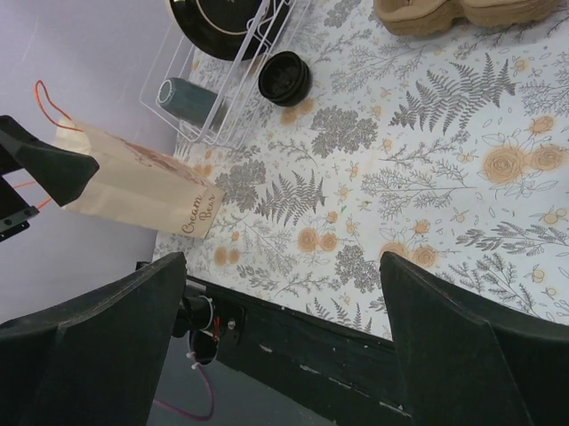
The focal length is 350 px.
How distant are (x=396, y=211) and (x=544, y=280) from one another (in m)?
0.183

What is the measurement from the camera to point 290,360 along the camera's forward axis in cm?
54.9

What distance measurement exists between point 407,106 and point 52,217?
2.395 feet

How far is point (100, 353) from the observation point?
8.3 cm

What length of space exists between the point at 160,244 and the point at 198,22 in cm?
50.0

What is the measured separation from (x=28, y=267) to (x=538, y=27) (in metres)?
0.941

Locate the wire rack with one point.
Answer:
(182, 123)

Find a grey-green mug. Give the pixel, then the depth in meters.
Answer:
(187, 97), 0.689 meters

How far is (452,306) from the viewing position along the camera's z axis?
0.088m

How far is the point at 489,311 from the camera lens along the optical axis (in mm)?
85

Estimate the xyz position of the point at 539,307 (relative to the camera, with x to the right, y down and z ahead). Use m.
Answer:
(0.265, 0.095, 0.360)

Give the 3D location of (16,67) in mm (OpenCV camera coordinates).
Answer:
(-520, -289, 670)

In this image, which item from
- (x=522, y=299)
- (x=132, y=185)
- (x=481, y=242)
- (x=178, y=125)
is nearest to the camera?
(x=522, y=299)

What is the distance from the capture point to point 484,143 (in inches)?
16.57

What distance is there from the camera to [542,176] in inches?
14.86

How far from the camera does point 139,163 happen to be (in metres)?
0.576

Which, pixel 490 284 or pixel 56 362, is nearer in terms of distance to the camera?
pixel 56 362

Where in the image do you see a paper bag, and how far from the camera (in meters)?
(133,187), 0.582 meters

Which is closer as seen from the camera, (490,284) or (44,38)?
(490,284)

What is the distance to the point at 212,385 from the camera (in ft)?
2.147
